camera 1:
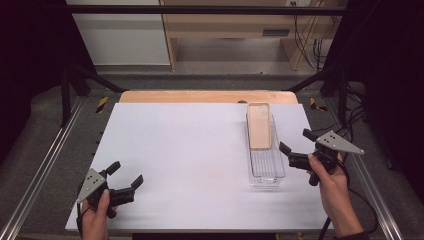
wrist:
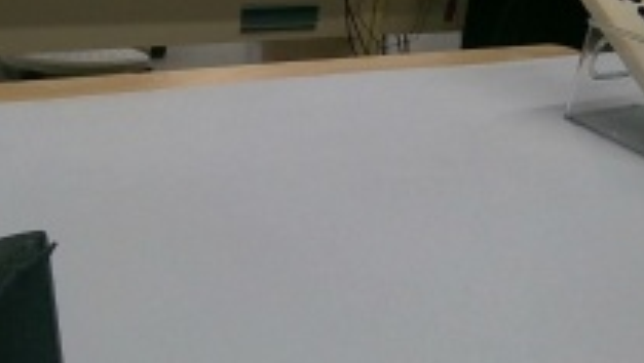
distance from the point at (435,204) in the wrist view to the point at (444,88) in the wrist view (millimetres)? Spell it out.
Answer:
two hundred eight millimetres
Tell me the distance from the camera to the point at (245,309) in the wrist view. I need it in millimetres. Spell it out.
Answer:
two hundred fifty-eight millimetres
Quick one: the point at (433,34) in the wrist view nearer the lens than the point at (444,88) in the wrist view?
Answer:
no
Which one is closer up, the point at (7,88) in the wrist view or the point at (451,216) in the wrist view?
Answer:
the point at (451,216) in the wrist view
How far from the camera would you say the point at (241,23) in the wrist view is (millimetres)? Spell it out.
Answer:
one thousand six hundred seventeen millimetres
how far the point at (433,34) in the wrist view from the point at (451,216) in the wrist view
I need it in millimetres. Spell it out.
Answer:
one thousand six hundred twenty-eight millimetres
